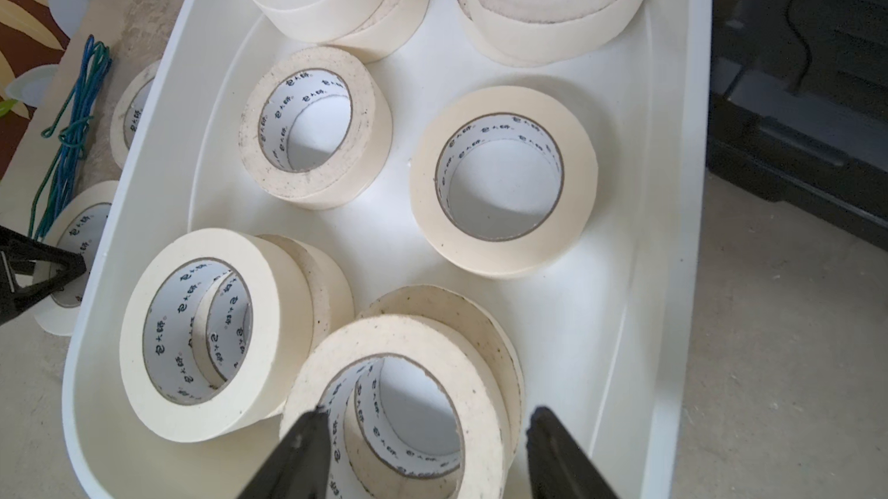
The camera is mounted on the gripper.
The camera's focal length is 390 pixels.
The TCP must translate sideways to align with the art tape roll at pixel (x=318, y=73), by 8.6 cm to the left.
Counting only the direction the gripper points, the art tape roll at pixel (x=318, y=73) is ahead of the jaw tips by 26.2 cm.
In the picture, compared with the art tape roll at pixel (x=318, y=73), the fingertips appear lower.
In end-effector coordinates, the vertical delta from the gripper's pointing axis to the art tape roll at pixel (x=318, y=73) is 3.7 cm up.
